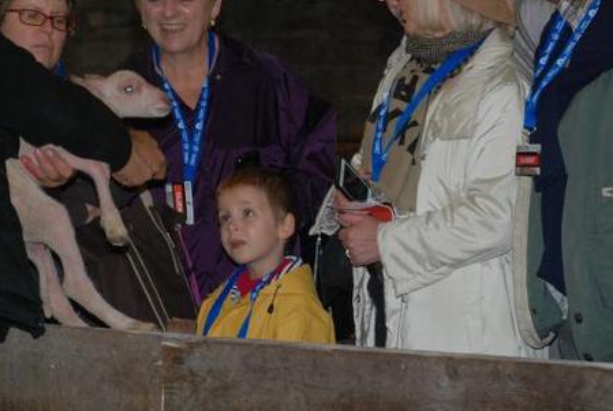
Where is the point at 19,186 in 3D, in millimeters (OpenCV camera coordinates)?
(-734, -49, 3772)

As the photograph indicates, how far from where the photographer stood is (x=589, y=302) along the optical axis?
3384 mm

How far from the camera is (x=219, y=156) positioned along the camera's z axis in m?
4.35

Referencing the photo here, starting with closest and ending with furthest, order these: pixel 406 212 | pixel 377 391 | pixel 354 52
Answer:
pixel 377 391
pixel 406 212
pixel 354 52

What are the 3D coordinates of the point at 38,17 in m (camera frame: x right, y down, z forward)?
(-0.72, -0.51, 3.95)

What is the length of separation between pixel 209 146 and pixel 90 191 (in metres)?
0.41

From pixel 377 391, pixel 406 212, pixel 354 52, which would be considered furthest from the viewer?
pixel 354 52

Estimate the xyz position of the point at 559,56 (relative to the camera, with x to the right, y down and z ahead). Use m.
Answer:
(0.62, -0.37, 3.66)

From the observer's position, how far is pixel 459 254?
369 cm

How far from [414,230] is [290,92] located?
882mm

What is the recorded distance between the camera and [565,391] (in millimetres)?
3123

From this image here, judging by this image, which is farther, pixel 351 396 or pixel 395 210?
pixel 395 210

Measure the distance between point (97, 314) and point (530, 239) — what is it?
1.15 meters

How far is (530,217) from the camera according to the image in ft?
11.9

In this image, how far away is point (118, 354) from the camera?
347 cm

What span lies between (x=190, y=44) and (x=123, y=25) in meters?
7.15

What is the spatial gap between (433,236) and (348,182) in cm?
41

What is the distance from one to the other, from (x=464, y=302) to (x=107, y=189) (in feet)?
3.20

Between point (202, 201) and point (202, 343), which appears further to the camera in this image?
point (202, 201)

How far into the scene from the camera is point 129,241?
13.1ft

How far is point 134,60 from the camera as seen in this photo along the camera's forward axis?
4.47 meters

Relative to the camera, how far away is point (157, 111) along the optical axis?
4.00m
